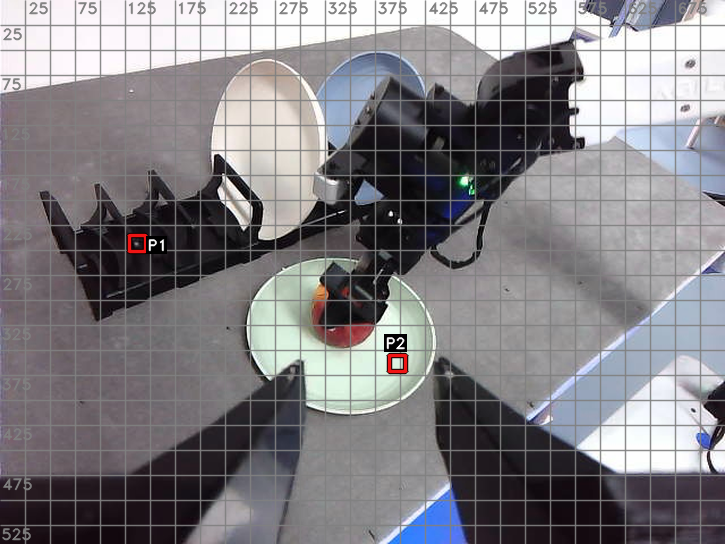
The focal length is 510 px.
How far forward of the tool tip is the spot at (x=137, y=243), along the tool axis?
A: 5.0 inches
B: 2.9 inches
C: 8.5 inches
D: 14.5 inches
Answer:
D
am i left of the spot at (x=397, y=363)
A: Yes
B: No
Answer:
A
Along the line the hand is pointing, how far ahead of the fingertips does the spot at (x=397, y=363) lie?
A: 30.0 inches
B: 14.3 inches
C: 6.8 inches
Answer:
B
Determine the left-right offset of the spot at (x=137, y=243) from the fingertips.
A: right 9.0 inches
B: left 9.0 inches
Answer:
B
